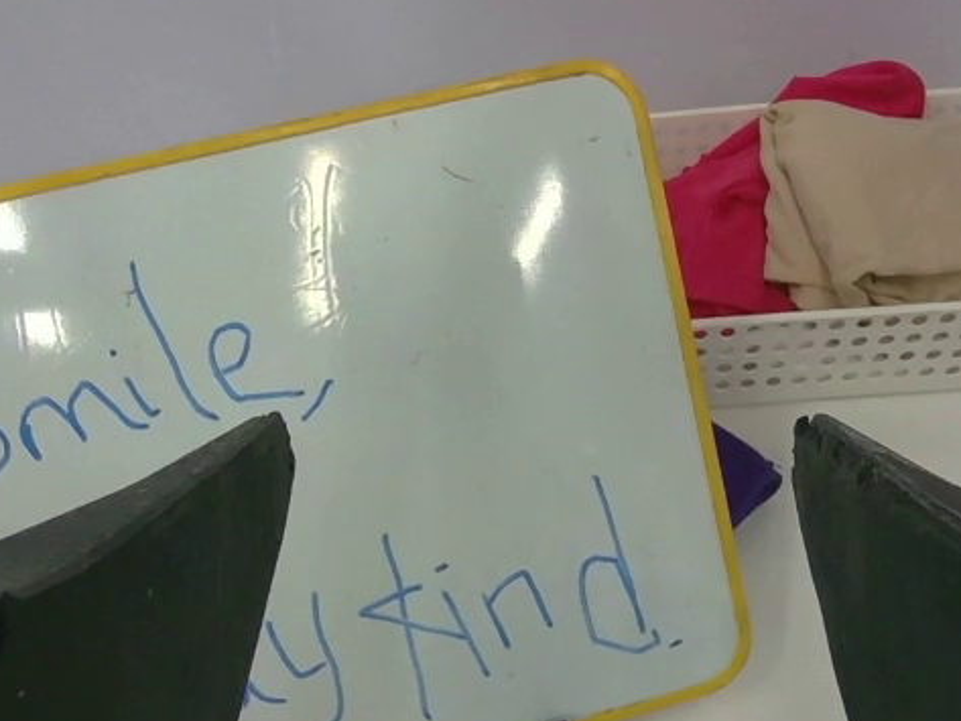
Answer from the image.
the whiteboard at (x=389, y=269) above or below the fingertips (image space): above
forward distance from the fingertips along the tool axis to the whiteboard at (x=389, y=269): 15 cm
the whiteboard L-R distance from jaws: 6 cm left
